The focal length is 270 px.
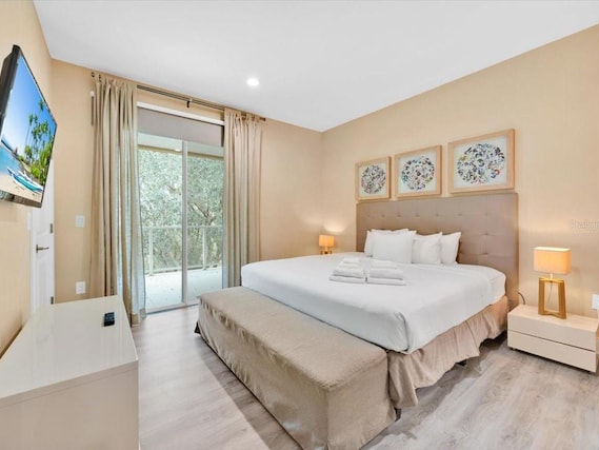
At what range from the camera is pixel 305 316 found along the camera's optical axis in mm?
2032

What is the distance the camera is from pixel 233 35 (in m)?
2.36

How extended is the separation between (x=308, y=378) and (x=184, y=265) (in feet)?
9.08

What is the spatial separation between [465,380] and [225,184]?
328 cm

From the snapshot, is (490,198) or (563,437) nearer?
(563,437)

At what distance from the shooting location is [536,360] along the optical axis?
2395 mm

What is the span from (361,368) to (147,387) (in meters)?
1.54

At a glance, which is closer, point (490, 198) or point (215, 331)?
point (215, 331)

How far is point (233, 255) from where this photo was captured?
382 centimetres

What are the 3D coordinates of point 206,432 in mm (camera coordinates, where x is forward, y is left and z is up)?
(1525, 532, -1180)

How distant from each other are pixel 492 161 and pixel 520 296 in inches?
55.5

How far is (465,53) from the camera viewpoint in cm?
276

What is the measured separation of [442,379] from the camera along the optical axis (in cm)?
207

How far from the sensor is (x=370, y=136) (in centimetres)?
426

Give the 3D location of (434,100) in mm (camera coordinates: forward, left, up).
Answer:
(3502, -1664, 1547)

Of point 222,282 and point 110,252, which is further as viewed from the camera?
point 222,282

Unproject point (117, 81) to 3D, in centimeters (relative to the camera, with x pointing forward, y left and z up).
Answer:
(291, 202, 158)

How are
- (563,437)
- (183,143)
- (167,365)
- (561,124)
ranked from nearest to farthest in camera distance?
1. (563,437)
2. (167,365)
3. (561,124)
4. (183,143)

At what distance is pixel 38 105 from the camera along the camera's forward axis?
1337 mm

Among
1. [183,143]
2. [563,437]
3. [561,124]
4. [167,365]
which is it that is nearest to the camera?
[563,437]

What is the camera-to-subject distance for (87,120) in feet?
9.23

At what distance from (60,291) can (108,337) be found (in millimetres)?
2037

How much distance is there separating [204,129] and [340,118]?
215cm
